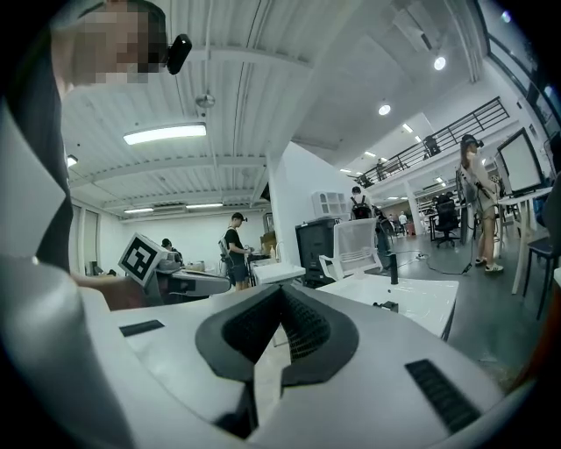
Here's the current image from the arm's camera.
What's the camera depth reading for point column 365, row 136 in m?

Roughly 5.2 m from the viewpoint.

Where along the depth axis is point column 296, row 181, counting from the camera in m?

Roughly 3.3 m.

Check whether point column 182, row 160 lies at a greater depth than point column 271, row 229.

no

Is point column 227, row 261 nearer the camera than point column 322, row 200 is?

yes

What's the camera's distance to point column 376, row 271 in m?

About 1.1 m from the camera.

